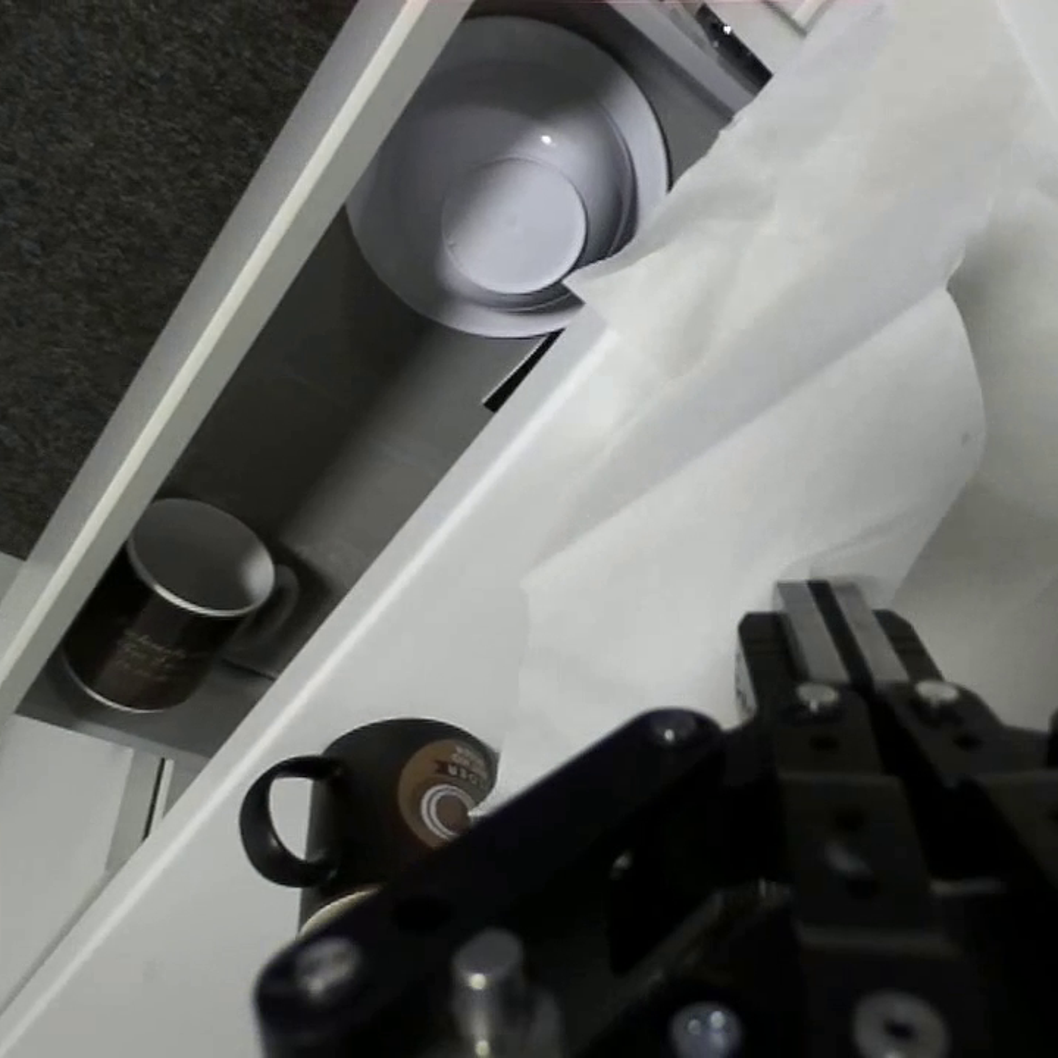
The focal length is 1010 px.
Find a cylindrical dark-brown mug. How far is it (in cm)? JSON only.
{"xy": [166, 616], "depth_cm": 56.1}
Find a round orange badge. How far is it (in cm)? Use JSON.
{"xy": [445, 788], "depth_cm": 45.2}
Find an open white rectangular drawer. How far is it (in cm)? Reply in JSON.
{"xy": [240, 294], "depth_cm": 39.6}
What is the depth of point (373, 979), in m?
0.08
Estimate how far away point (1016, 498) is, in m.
0.45
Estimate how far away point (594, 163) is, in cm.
48.5
